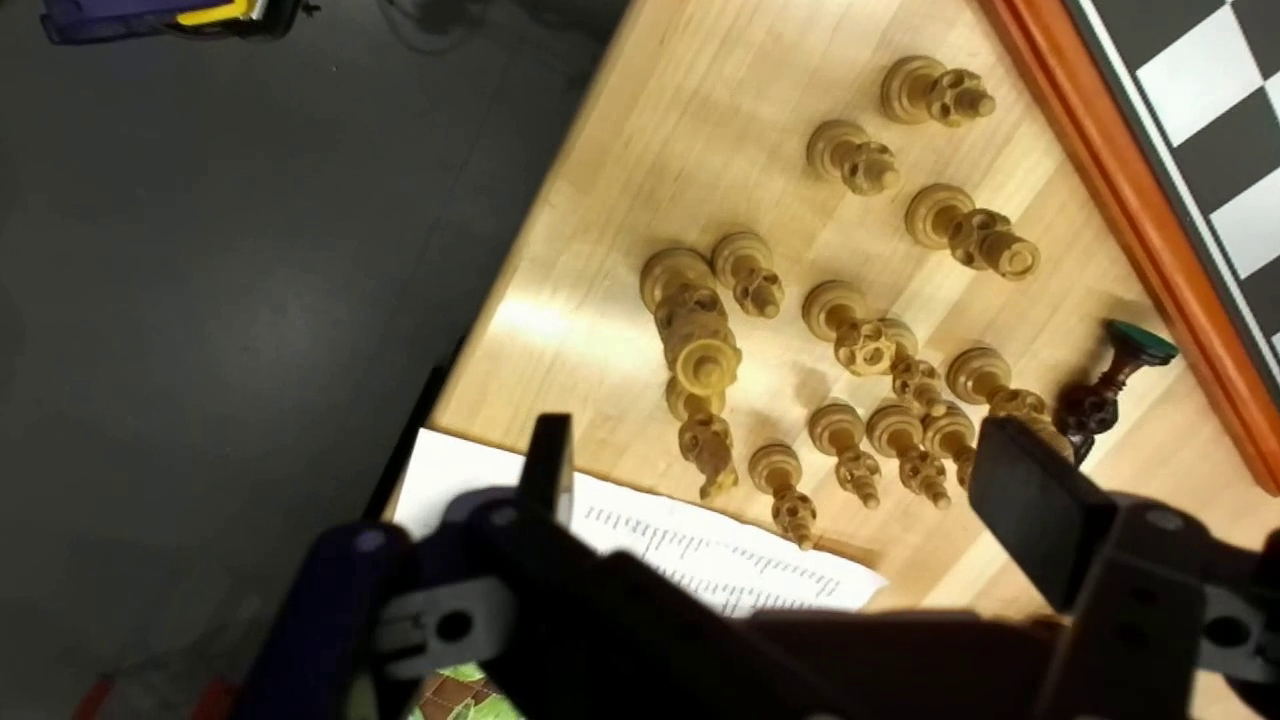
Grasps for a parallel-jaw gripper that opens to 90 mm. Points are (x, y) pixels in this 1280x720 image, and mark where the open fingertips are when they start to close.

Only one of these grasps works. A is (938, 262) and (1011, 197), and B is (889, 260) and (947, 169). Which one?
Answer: A

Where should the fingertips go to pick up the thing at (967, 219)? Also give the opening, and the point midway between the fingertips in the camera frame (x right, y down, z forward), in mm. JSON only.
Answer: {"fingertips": [[951, 297], [1017, 177]], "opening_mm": 53, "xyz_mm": [140, -49, 300]}

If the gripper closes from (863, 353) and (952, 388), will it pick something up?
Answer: Yes

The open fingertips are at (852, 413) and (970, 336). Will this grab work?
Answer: Yes

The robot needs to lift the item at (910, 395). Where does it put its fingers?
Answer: [[867, 400], [949, 345]]

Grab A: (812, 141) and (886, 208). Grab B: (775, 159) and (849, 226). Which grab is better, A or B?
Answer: A

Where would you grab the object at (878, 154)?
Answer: [[830, 233], [890, 90]]

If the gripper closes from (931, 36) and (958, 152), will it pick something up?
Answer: Yes

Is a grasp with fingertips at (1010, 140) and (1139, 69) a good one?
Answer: No

